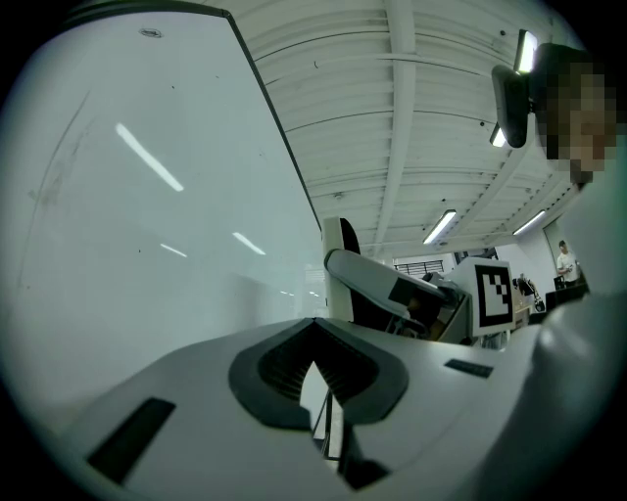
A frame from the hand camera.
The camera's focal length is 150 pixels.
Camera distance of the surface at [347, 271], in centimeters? approx. 12.5cm
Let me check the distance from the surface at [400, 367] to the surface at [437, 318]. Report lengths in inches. approx. 3.6in
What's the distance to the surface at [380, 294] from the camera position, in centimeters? approx. 10.9cm
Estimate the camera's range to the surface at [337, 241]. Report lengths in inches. approx. 6.0in
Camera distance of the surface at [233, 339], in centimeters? approx. 6.6cm
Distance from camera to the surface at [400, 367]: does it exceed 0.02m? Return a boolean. true
